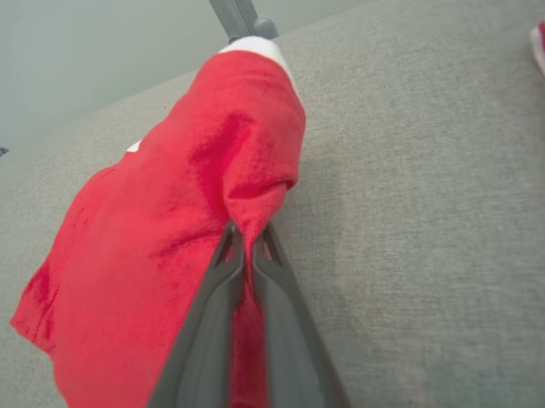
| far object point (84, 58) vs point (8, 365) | point (84, 58) |
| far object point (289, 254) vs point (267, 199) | point (289, 254) |
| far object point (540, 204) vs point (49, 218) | point (49, 218) |
